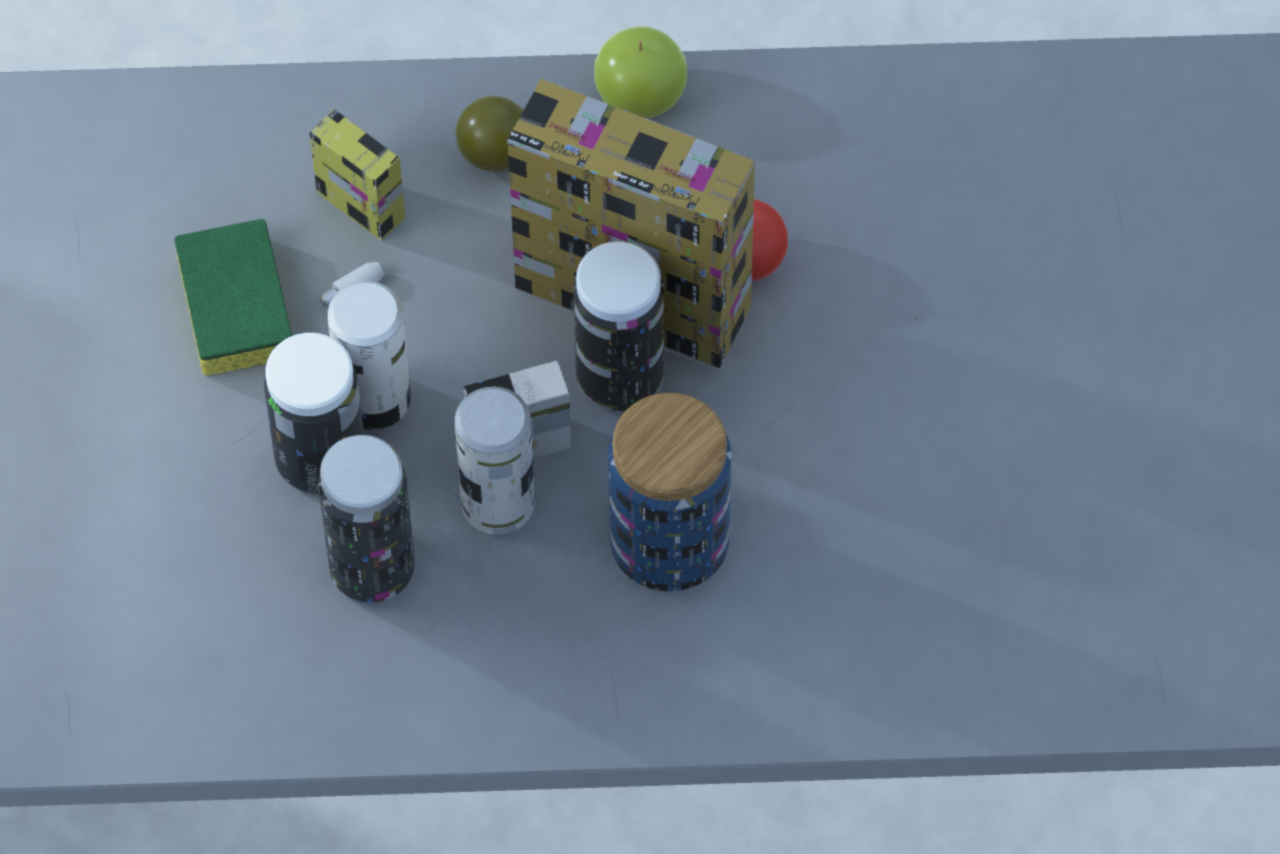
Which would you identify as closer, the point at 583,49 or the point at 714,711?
the point at 714,711

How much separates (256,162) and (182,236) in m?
0.100

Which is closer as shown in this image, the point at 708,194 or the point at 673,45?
the point at 708,194

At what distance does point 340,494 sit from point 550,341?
0.953 ft

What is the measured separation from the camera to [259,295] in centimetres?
371.8

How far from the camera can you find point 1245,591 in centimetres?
363.4

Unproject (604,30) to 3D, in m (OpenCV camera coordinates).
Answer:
(-0.033, -0.370, 4.750)

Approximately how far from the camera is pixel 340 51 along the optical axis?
186.65 inches

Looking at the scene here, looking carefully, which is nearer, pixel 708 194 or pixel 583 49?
pixel 708 194

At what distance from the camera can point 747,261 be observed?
3669 millimetres

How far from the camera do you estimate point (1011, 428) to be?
3697mm

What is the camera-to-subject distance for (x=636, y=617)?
3.627m

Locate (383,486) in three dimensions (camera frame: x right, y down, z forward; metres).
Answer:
(-0.177, 0.041, 3.506)

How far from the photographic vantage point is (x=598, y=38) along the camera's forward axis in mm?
4746

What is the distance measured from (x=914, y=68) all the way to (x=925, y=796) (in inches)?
31.48

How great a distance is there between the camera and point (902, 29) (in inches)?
186.99

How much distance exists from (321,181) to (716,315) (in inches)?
12.97
